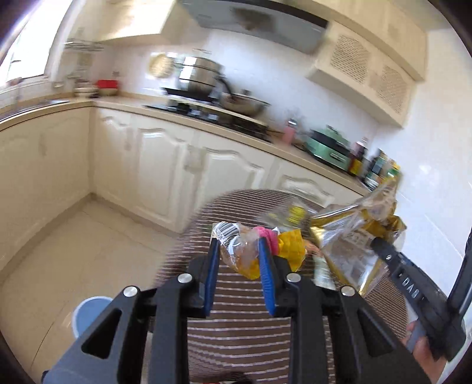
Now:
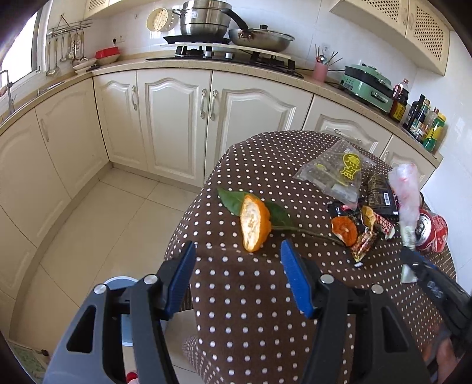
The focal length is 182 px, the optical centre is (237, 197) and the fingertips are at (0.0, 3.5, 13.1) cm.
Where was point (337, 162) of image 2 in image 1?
[286, 212]
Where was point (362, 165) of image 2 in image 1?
[305, 214]
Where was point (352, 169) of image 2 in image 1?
[297, 216]
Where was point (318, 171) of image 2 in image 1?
[270, 218]
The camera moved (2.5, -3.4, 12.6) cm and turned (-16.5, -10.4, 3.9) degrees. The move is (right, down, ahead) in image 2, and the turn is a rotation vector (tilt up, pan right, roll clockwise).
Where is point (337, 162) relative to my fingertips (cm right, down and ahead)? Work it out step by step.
Match in image 1: (286, 212)
Lens distortion: too large to triangulate
Depth ≈ 26.8 cm
Right of the camera ≈ 16.7 cm
Down from the camera ≈ -5.9 cm
Offset = (right, down, depth) − fingertips = (16.7, -5.9, 26.8) − (0.0, 3.5, 13.1) = (16.7, -9.4, 13.7) cm
Between the fingers? no
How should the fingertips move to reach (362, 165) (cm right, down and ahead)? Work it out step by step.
Match in image 1: (305, 214)
Lens distortion: too large to triangulate
Depth ≈ 26.0 cm
Right of the camera ≈ 21.8 cm
Down from the camera ≈ -5.5 cm
Offset = (right, down, depth) − fingertips = (21.8, -5.5, 26.0) − (0.0, 3.5, 13.1) = (21.8, -9.0, 12.9) cm
Between the fingers? no
